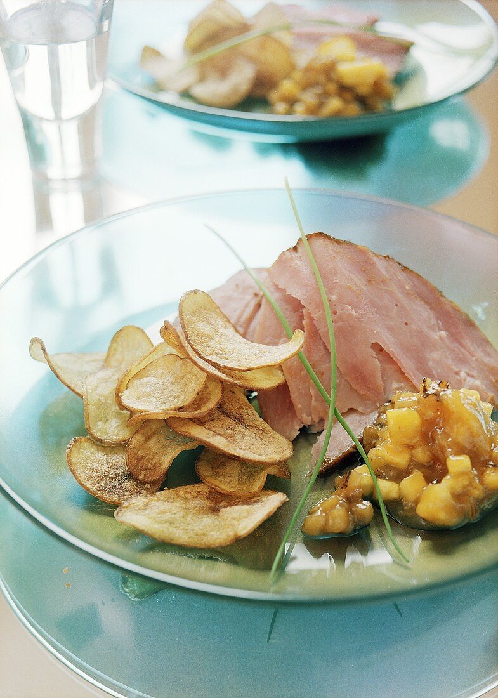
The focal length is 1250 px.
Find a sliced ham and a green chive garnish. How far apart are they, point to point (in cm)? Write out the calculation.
Sliced ham: at (360, 39), depth ≈ 87.2 cm
Green chive garnish: at (320, 389), depth ≈ 53.3 cm
Difference across the image ≈ 23.9 cm
Depth difference = 87.2 − 53.3 = 33.9 cm
Total distance = √(difference across the image² + depth difference²) = √(23.9² + 33.9²) = 41.5 cm
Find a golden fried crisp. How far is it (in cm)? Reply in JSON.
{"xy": [198, 514], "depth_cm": 49.9}
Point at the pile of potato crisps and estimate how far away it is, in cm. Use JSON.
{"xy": [176, 422], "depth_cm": 53.1}
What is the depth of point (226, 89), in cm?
81.3
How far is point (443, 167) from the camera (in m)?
0.808
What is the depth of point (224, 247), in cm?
68.2
